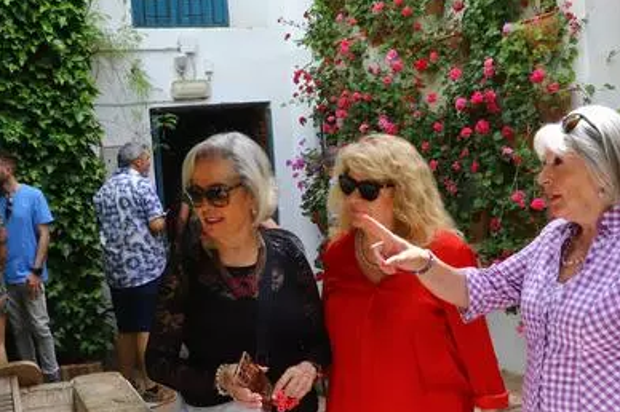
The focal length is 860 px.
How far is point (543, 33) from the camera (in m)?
5.211
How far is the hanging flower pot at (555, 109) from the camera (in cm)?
526.6
